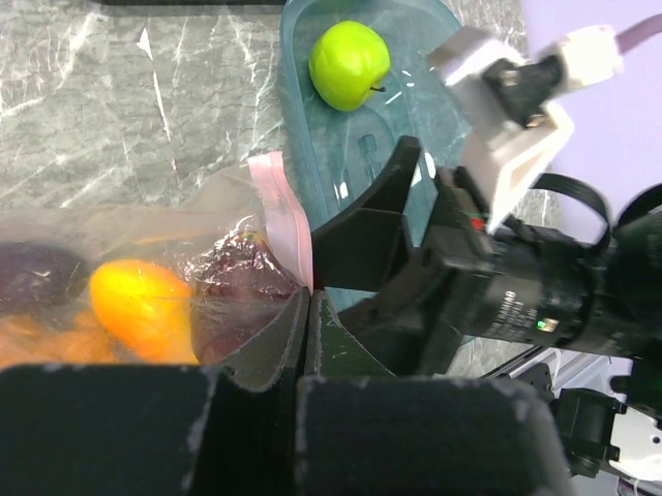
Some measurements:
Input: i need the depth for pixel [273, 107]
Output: 15.9in
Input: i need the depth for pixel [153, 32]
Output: 13.7in
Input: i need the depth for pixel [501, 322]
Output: 7.2in
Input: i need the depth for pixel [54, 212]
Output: 11.8in
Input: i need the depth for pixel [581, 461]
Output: 16.8in
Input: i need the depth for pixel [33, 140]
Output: 11.6in
